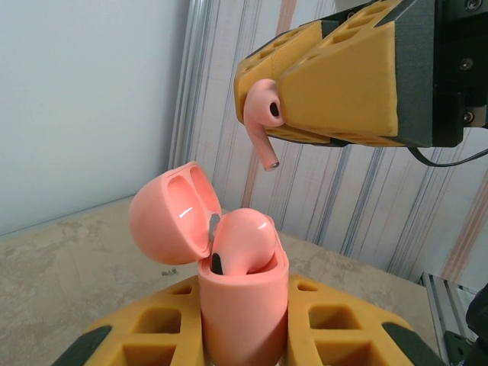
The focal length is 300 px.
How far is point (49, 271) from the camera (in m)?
0.461
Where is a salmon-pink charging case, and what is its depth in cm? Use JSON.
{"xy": [242, 306], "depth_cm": 6.0}
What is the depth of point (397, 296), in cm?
57.6
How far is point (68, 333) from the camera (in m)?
0.364
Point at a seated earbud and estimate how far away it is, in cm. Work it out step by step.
Position in the image: (245, 243)
Edges: (213, 241), (276, 241)
Span in the image = 276 - 213 = 63 px
Physical span ~ 1.5 cm
Depth = focal length * physical span / span in the image = 300 * 1.5 / 63 = 7.1 cm
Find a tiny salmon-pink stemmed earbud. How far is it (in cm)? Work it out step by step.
Position in the image: (261, 104)
Edges: (255, 82), (273, 168)
Span in the image = sqrt((273 - 255)**2 + (168 - 82)**2) = 88 px
Physical span ~ 3.1 cm
Depth = focal length * physical span / span in the image = 300 * 3.1 / 88 = 10.6 cm
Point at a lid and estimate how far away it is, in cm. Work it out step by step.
Position in the image: (173, 207)
Edges: (155, 178), (197, 260)
Span in the image = sqrt((197 - 155)**2 + (260 - 178)**2) = 92 px
Physical span ~ 2.2 cm
Depth = focal length * physical span / span in the image = 300 * 2.2 / 92 = 7.2 cm
